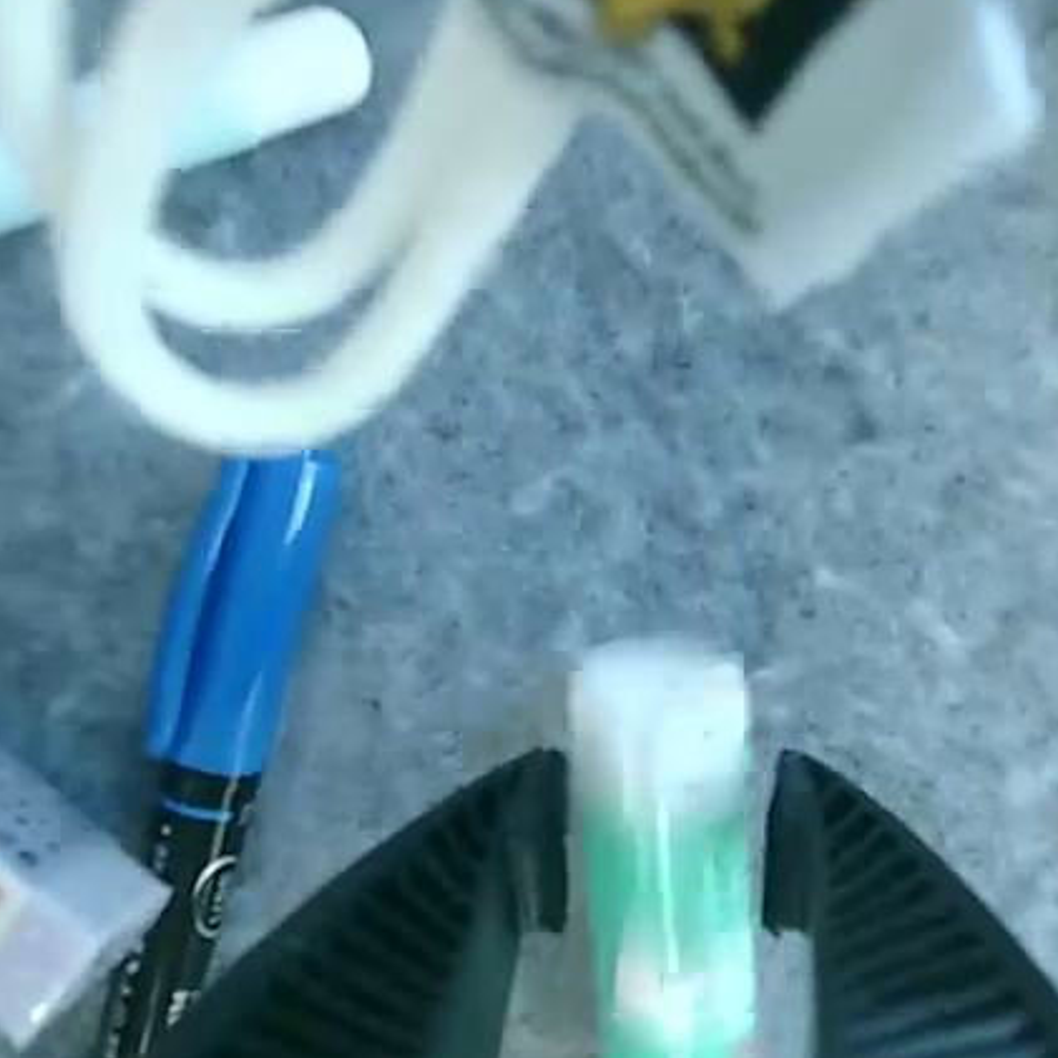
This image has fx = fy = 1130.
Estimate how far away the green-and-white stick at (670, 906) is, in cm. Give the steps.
Actual size ≈ 1.9 cm
Opposite edges: (587, 910), (753, 903)
Size in pixels = sqrt((753 - 587)^2 + (910 - 903)^2) = 166 px
Depth = focal length * actual size / size in pixels = 1130 * 1.9 / 166 = 12.9 cm
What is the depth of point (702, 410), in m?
0.144
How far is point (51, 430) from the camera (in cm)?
13.4
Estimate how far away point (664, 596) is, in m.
0.146
